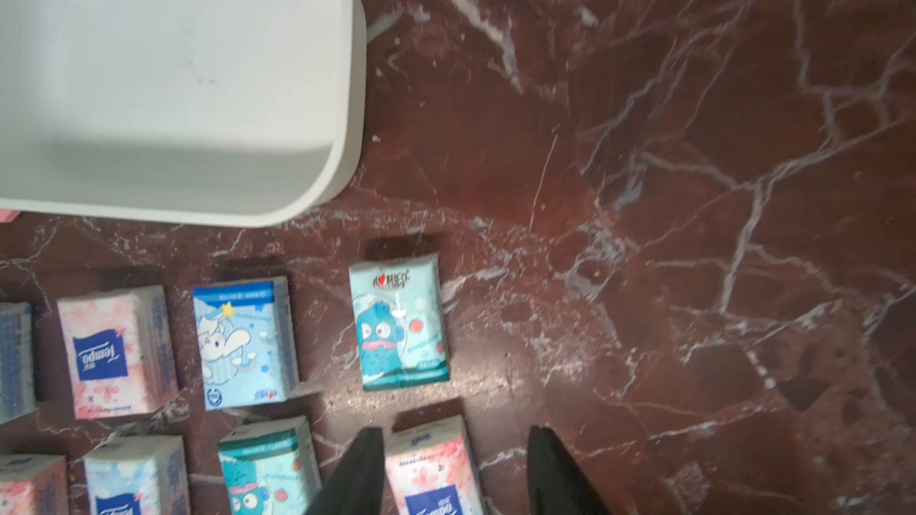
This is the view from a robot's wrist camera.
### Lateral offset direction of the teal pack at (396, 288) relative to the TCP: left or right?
Left, as far as I can tell.

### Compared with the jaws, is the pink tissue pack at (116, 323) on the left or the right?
Left.

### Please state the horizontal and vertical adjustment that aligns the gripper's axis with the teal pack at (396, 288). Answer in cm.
To line the gripper up with the teal pack at (396, 288) in its own frame, it should move 3.6 cm left and 3.2 cm down.

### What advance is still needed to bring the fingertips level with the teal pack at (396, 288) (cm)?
The teal pack at (396, 288) is 11.8 cm ahead.

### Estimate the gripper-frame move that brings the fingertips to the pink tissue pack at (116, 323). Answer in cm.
It's 21.6 cm left, 5.8 cm down and 11.7 cm forward.

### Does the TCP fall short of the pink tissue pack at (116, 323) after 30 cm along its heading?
Nope

